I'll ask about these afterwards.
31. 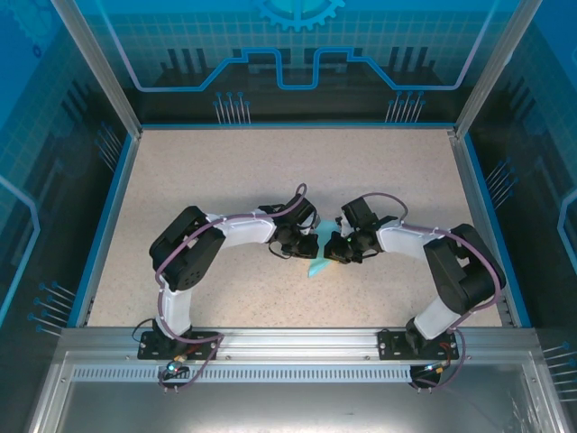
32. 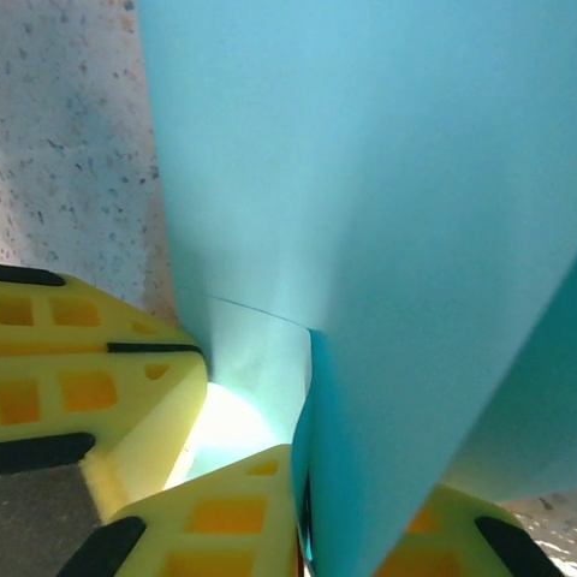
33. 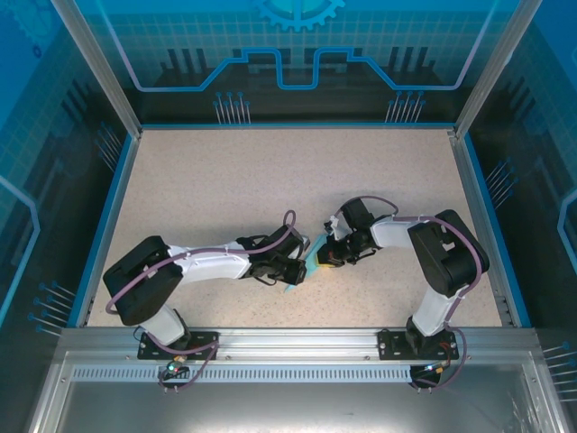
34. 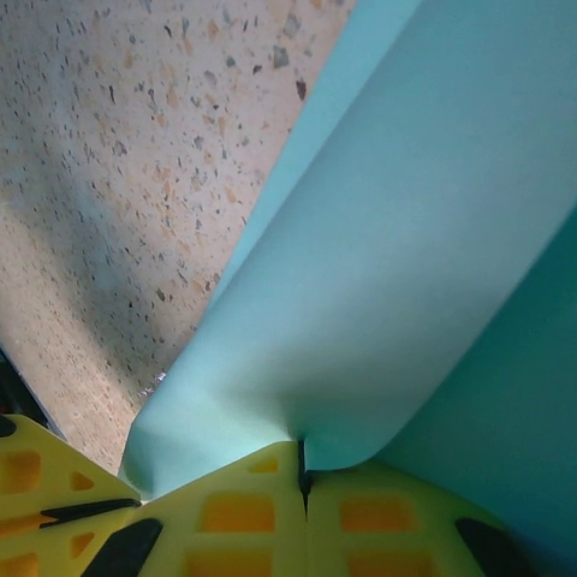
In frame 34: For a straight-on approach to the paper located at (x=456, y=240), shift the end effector 16mm right and 54mm up.
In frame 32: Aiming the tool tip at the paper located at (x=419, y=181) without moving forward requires 16mm right and 57mm up.
